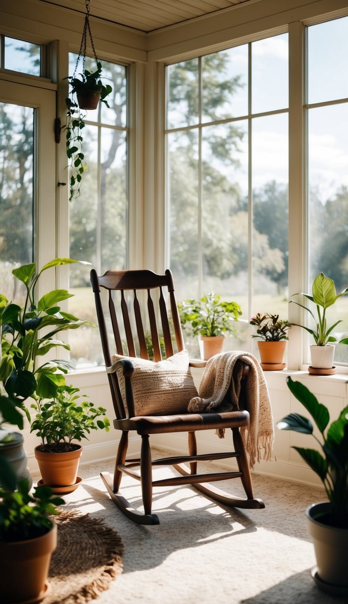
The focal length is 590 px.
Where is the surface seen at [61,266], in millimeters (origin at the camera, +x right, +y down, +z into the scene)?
(-678, -213, 3547)

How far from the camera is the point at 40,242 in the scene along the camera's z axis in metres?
3.45

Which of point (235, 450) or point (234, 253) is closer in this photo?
point (235, 450)

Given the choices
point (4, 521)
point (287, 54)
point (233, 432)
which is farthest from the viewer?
point (287, 54)

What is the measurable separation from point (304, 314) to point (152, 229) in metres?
1.25

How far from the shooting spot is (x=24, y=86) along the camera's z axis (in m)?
3.35

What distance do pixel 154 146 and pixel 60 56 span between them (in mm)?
868

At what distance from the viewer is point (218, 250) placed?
12.5 feet

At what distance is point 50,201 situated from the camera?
3494 millimetres

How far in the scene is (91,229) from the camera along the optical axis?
12.4 feet

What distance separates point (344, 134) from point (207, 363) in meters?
1.45

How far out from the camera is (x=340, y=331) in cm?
326

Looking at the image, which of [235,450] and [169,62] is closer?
[235,450]

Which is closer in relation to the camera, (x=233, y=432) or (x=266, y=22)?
(x=233, y=432)

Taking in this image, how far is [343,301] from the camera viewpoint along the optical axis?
3.23 m

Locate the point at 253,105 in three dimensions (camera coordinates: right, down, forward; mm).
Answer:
(482, -1197, 3596)

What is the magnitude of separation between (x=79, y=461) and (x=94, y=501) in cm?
58

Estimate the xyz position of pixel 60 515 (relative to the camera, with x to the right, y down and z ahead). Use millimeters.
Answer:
(-532, 999, 2752)

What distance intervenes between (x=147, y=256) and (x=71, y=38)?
1439mm

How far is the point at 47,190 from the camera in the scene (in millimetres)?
3484

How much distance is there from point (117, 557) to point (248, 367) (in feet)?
3.44

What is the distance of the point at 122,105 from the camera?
395 cm

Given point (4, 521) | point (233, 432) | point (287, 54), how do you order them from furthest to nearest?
point (287, 54), point (233, 432), point (4, 521)
